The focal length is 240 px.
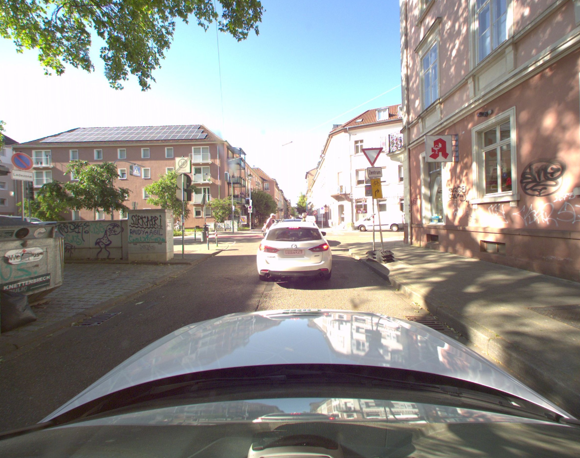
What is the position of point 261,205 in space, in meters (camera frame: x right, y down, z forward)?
(-5.04, -4.25, 42.84)

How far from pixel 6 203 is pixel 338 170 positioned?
2230 inches

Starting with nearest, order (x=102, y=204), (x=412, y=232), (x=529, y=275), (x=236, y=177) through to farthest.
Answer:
(x=529, y=275)
(x=412, y=232)
(x=102, y=204)
(x=236, y=177)

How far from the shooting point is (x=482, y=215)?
20.6ft

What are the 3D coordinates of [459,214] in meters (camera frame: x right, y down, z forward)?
(5.23, -0.44, 7.17)

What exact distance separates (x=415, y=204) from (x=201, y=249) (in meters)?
10.1

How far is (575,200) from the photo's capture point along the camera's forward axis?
4.09m

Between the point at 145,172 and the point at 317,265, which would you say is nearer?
the point at 317,265

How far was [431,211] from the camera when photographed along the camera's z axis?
9.16 meters

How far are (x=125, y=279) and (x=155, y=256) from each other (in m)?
2.36

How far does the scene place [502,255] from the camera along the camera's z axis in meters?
5.61

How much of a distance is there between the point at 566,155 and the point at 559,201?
0.83 meters

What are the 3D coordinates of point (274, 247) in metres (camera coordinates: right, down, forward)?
(-0.34, 0.39, 5.31)

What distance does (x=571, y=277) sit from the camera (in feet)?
13.7

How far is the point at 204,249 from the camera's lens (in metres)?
11.7

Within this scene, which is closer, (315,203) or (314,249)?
(314,249)

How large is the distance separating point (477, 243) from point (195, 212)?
33349 mm

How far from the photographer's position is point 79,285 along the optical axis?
5941 millimetres

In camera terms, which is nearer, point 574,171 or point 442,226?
point 574,171

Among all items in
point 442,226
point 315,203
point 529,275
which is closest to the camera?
point 529,275

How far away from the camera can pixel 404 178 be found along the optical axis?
10.6 m

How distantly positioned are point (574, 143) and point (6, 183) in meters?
66.7

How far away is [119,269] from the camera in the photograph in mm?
7678
